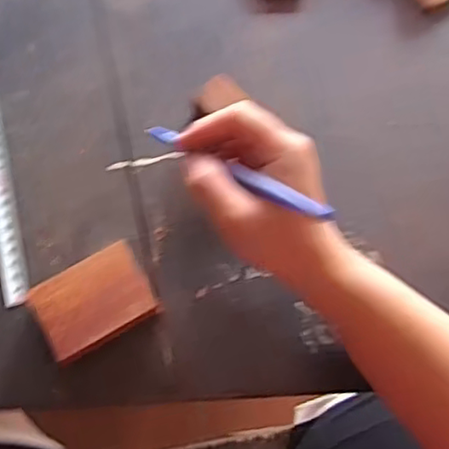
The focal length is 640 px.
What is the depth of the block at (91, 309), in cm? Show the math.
Endpoints: (41, 331), (146, 274)
Physical size ≈ 8.5 cm
Size in the image = sqrt((146 - 41)^2 + (331 - 274)^2) = 119 px
Depth = focal length * physical size / size in the image = 640 * 8.5 / 119 = 45.7 cm
